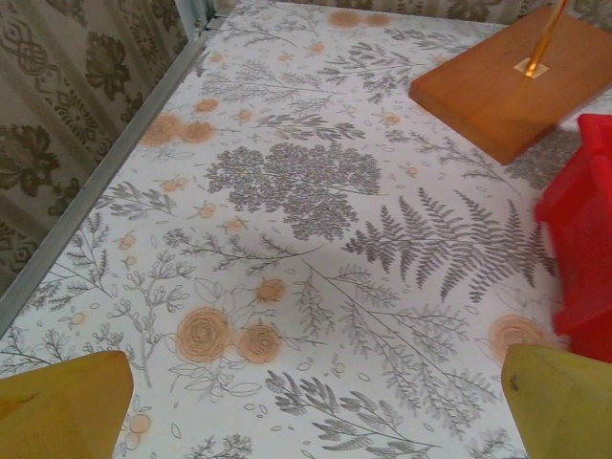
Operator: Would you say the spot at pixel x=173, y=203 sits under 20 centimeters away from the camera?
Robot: no
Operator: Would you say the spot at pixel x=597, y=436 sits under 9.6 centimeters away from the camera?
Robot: yes
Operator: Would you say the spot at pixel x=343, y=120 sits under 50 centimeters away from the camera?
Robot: yes
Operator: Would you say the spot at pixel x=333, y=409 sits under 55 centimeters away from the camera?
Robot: yes
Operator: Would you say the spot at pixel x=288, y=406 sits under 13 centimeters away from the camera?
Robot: no
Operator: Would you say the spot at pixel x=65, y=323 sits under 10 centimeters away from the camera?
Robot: no
